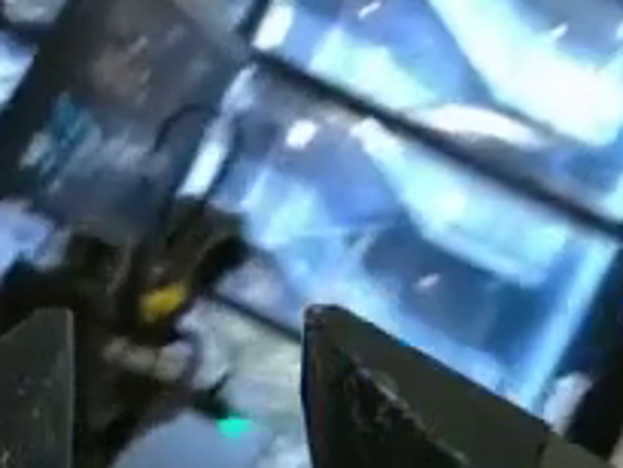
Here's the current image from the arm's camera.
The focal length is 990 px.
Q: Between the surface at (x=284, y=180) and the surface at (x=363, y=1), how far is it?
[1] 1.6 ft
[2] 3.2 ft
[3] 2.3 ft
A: 3
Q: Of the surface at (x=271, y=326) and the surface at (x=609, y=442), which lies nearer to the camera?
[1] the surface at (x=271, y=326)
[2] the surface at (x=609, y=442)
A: 2
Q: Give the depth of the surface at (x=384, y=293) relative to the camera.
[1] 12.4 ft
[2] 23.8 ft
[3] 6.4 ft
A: 1
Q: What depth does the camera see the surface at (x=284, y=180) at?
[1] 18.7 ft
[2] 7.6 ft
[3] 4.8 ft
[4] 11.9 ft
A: 4
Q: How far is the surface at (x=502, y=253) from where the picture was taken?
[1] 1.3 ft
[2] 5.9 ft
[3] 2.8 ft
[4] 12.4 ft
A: 4
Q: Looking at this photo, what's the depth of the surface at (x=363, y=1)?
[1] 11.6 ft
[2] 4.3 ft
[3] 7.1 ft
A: 1
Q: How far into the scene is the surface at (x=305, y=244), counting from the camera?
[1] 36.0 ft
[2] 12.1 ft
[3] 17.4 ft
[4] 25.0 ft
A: 2
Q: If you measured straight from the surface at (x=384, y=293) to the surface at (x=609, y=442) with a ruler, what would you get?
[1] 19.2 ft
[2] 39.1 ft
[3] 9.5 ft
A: 3
